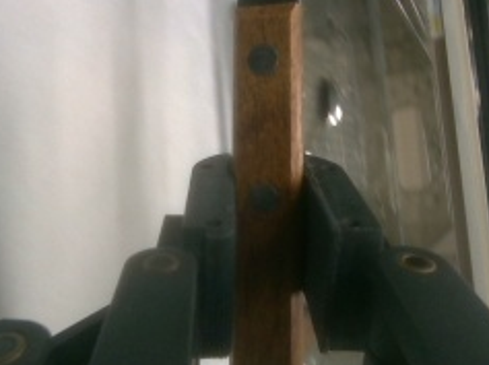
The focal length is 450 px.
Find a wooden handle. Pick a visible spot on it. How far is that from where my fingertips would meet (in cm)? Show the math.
Where the fingertips would meet: at (259, 187), depth ~ 11.2 cm
Wooden handle: at (267, 120), depth ~ 9.2 cm
Ahead = object depth - fingertip depth = 9.2 - 11.2 = -2.0 cm
Right of the fingertips ~ 0.0 cm
Down from the fingertips ~ -1.5 cm
Total distance = sqrt(ahead**2 + right**2 + down**2) = sqrt((-2.0)**2 + 0.0**2 + (-1.5)**2) = 2.5 cm
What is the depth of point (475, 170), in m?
1.35
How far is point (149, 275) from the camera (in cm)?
6.7
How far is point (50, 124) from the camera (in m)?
0.14
